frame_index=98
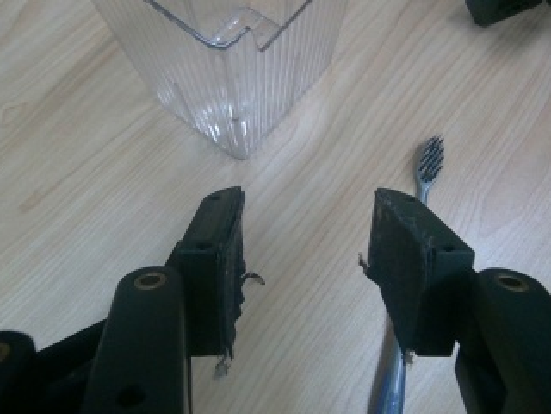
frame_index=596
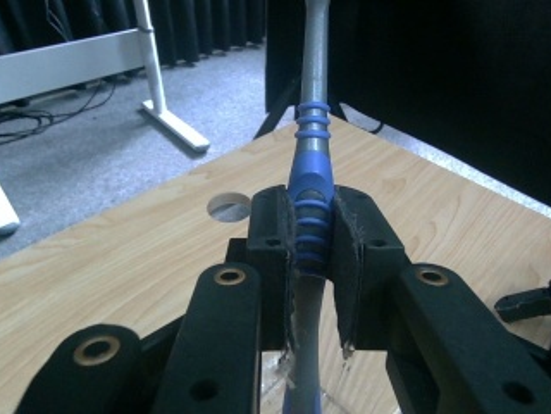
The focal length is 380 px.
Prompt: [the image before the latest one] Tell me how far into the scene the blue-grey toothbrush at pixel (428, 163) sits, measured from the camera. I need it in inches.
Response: About 8.6 inches.

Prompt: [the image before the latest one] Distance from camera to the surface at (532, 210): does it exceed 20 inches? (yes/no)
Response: no

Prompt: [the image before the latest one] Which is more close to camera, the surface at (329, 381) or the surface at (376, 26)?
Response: Going with the surface at (329, 381).

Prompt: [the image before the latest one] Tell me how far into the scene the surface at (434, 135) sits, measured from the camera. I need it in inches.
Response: The depth is 9.4 inches.

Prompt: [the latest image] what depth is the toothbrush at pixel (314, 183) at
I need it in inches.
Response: The depth is 4.1 inches.

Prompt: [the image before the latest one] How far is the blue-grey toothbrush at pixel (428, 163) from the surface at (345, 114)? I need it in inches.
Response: I get 2.4 inches.

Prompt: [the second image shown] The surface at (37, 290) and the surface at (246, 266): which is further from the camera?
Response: The surface at (37, 290) sits farther back.

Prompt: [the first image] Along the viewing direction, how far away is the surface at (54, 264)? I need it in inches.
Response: Looks like 8.3 inches.

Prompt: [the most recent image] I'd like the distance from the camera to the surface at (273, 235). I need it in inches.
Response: Approximately 3.2 inches.

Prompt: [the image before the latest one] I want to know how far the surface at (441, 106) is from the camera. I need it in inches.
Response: Somewhere near 9.7 inches.

